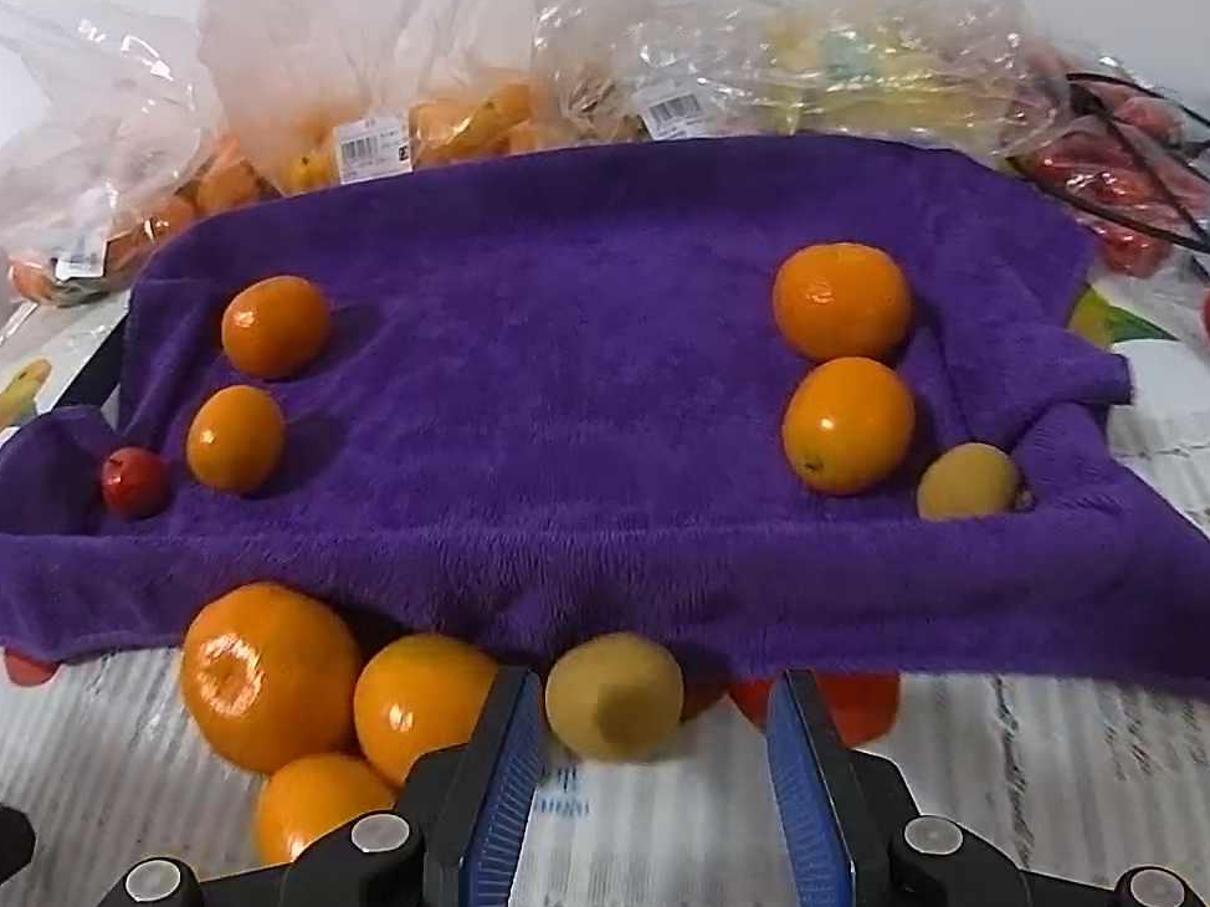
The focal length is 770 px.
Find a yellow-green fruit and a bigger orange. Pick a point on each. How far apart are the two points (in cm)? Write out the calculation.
Yellow-green fruit: pixel (613, 701), depth ≈ 14.5 cm
Bigger orange: pixel (420, 695), depth ≈ 14.1 cm
Gap across the image ≈ 3.8 cm
Depth gap = 14.5 − 14.1 = 0.4 cm
Straight-line distance = √(gap across the image² + depth gap²) = √(3.8² + 0.4²) = 3.8 cm
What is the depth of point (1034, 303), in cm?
18.7
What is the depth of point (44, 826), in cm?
14.8
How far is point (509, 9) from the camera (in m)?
0.30
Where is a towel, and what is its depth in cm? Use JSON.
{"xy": [537, 415], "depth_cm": 22.5}
